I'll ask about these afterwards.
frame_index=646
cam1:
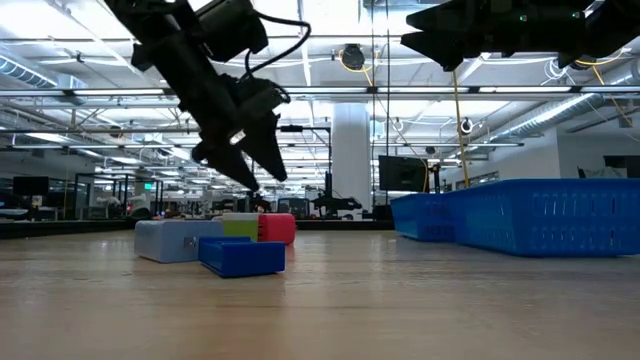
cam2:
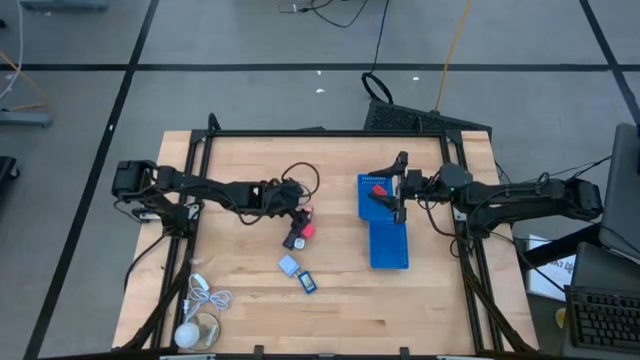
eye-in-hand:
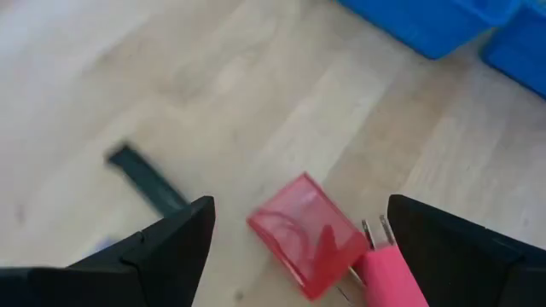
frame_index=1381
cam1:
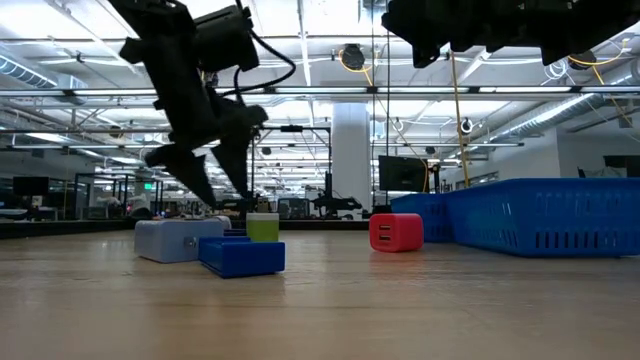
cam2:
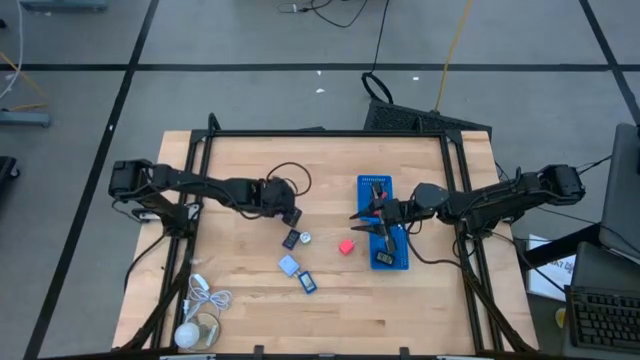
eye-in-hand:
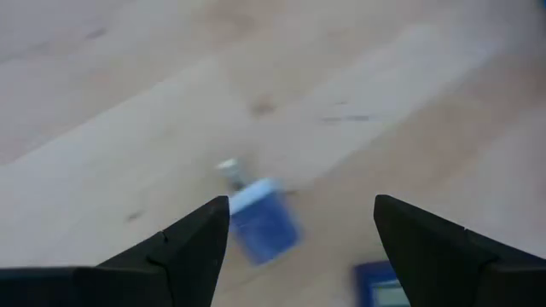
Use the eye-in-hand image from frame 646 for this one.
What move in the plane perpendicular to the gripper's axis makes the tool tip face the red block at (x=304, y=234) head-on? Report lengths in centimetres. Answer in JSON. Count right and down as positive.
{"right_cm": 0.6, "down_cm": 3.5}
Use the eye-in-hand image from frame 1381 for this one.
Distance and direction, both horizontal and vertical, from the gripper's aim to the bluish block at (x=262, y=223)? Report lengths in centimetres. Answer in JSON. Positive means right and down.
{"right_cm": -1.7, "down_cm": 2.6}
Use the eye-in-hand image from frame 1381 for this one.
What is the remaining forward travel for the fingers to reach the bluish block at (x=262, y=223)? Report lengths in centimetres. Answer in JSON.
{"value_cm": 2.5}
